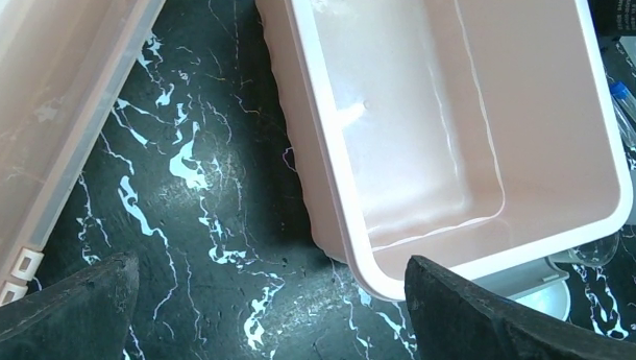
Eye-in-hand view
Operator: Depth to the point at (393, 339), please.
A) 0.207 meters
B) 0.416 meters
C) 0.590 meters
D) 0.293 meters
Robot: B)
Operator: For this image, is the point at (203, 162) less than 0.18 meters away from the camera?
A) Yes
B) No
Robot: B)
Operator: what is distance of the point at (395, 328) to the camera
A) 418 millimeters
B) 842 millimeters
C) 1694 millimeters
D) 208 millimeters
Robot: A)
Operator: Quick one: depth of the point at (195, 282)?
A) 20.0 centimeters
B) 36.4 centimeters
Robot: B)
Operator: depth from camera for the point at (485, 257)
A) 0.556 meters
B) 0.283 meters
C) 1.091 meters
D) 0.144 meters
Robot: B)
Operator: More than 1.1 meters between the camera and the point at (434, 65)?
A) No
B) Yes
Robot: A)
